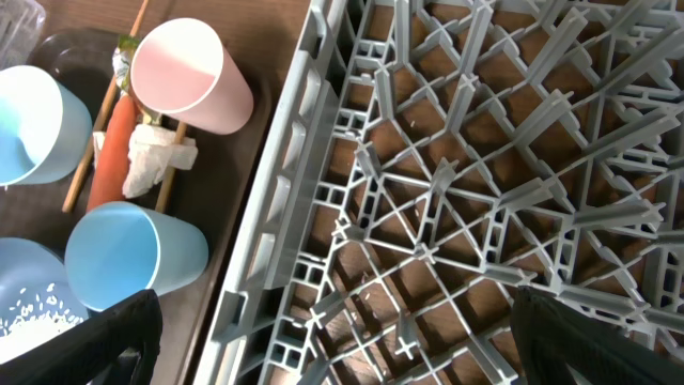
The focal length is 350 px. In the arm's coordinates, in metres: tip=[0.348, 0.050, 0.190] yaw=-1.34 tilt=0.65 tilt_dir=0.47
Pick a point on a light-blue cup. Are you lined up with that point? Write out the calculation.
Light-blue cup: pixel (36, 123)
Going straight down, the gripper lands at: (381, 282)
Gap right in the image ≈ -0.366 m
Gap up in the image ≈ 0.160 m
Image right, in the arm's axes = (cos(yaw), sin(yaw)) = (cos(-1.34), sin(-1.34)) = (0.229, -0.973)
Image up, in the arm's axes = (-sin(yaw), cos(yaw)) = (0.973, 0.229)
Move = gap right × image right + gap up × image up = -0.366 × (0.229, -0.973) + 0.160 × (0.973, 0.229) = (0.072, 0.393) m
Goal = tip + move = (0.348, 0.050) + (0.072, 0.393) = (0.420, 0.443) m
Distance to move = √(0.072² + 0.393²) = 0.400 m
Lined up (within 0.02 m)? 0.400 ≥ 0.02, so no
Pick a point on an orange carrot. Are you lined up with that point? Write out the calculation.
Orange carrot: pixel (112, 162)
Going straight down, the gripper lands at: (381, 282)
Gap right in the image ≈ -0.248 m
Gap up in the image ≈ 0.107 m
Image right, in the arm's axes = (cos(yaw), sin(yaw)) = (cos(-1.34), sin(-1.34)) = (0.229, -0.973)
Image up, in the arm's axes = (-sin(yaw), cos(yaw)) = (0.973, 0.229)
Move = gap right × image right + gap up × image up = -0.248 × (0.229, -0.973) + 0.107 × (0.973, 0.229) = (0.047, 0.266) m
Goal = tip + move = (0.348, 0.050) + (0.047, 0.266) = (0.395, 0.316) m
Distance to move = √(0.047² + 0.266²) = 0.270 m
Lined up (within 0.02 m)? 0.270 ≥ 0.02, so no
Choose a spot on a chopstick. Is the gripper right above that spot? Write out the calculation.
Chopstick: pixel (81, 170)
Going straight down, the gripper lands at: (381, 282)
Gap right in the image ≈ -0.298 m
Gap up in the image ≈ 0.104 m
Image right, in the arm's axes = (cos(yaw), sin(yaw)) = (cos(-1.34), sin(-1.34)) = (0.229, -0.973)
Image up, in the arm's axes = (-sin(yaw), cos(yaw)) = (0.973, 0.229)
Move = gap right × image right + gap up × image up = -0.298 × (0.229, -0.973) + 0.104 × (0.973, 0.229) = (0.033, 0.314) m
Goal = tip + move = (0.348, 0.050) + (0.033, 0.314) = (0.381, 0.364) m
Distance to move = √(0.033² + 0.314²) = 0.316 m
Lined up (within 0.02 m)? 0.316 ≥ 0.02, so no
